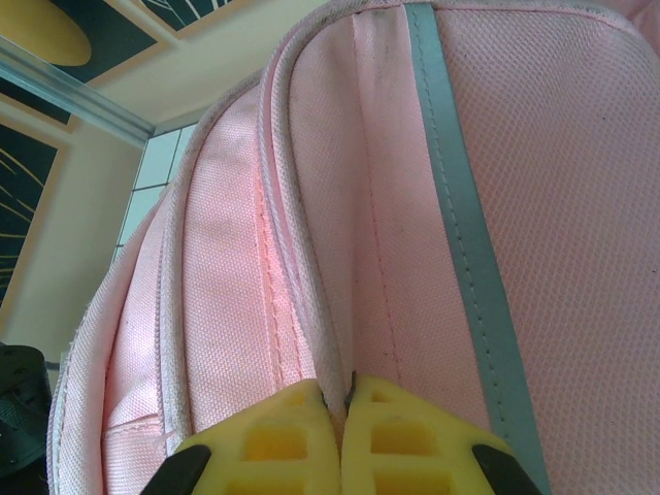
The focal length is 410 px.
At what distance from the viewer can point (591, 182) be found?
12.3 centimetres

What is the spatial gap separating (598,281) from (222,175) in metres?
0.12

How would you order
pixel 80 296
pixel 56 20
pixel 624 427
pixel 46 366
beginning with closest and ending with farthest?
pixel 624 427 < pixel 46 366 < pixel 56 20 < pixel 80 296

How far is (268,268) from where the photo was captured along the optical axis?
11.4 cm

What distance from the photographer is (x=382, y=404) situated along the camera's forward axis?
76 mm

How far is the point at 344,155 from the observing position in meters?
0.12

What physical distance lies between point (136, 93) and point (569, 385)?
724mm

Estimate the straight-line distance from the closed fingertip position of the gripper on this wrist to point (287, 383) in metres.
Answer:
0.02

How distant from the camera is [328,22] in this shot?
0.427ft

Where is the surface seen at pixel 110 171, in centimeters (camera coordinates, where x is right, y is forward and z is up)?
(-38.8, 71.7, 14.2)

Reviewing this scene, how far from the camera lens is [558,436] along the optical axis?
0.351 feet

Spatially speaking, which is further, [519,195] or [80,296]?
[80,296]

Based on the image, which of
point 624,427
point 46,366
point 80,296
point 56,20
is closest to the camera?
point 624,427

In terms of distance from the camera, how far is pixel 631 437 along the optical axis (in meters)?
0.10

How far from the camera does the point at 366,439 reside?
2.58 inches

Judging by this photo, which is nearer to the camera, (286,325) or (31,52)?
(286,325)

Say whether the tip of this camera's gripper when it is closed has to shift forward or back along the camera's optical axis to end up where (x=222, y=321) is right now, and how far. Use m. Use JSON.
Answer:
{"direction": "forward", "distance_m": 0.022}

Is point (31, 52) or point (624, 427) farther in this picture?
point (31, 52)

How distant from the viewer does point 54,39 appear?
1.841 feet

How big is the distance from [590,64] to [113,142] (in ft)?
2.53

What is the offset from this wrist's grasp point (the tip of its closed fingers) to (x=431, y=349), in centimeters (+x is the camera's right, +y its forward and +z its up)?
(2.6, 2.0, 0.7)

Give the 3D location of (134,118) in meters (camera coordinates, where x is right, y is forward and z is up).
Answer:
(-0.353, 0.731, 0.242)

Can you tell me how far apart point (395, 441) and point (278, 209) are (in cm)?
5.8

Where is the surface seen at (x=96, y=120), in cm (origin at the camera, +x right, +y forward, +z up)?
(-39.9, 69.1, 22.5)

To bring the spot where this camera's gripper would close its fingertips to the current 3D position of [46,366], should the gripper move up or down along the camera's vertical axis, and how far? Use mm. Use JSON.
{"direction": "down", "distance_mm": 39}

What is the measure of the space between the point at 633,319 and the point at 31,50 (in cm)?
77.2

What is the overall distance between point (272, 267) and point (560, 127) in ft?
0.33
